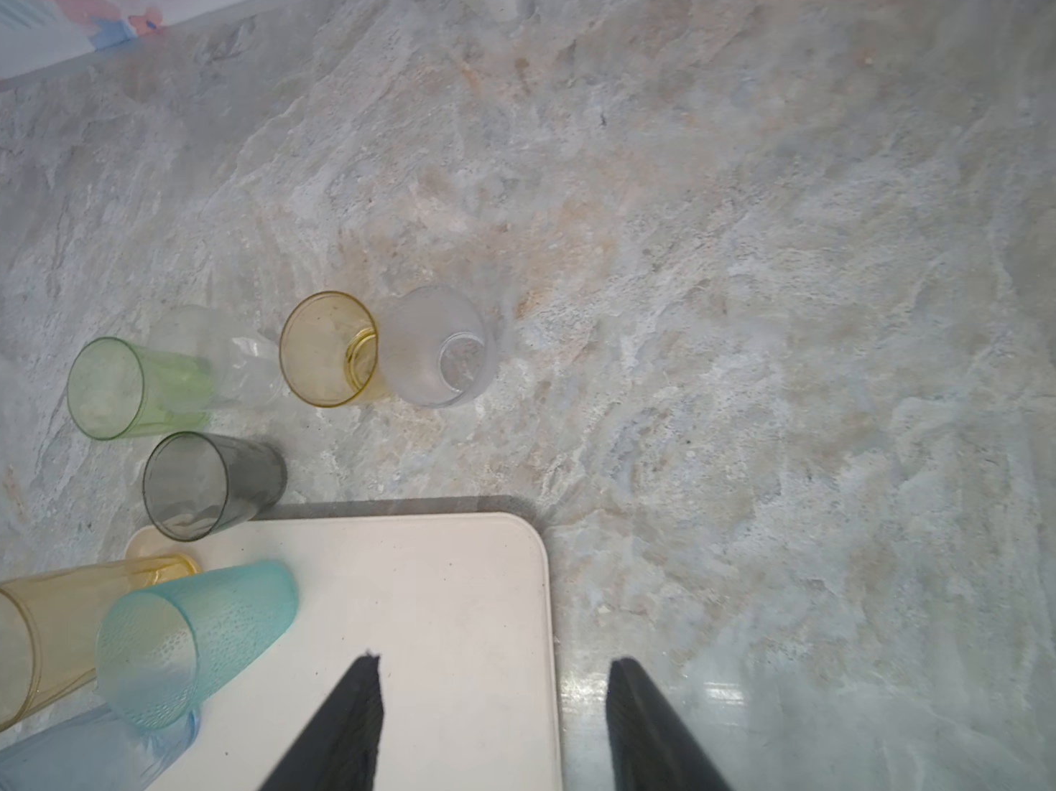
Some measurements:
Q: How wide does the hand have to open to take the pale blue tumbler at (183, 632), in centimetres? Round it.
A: ~8 centimetres.
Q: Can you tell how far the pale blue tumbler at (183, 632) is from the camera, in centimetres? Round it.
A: ~30 centimetres.
